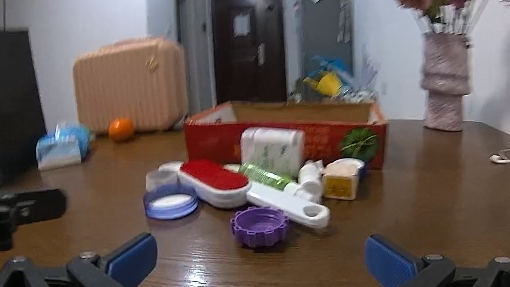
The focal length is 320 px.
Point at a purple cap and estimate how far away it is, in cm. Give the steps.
Position in the image: (255, 226)
Opposite edges: (231, 227), (287, 227)
Size in the image = 287 − 231 = 56 px
Actual size ≈ 5.2 cm
Depth = focal length × actual size ÷ size in the image = 320 × 5.2 ÷ 56 = 29.7 cm
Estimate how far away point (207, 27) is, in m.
4.782
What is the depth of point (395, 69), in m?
1.766
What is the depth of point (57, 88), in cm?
299.4
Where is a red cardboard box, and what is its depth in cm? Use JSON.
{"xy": [338, 131], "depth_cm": 46.1}
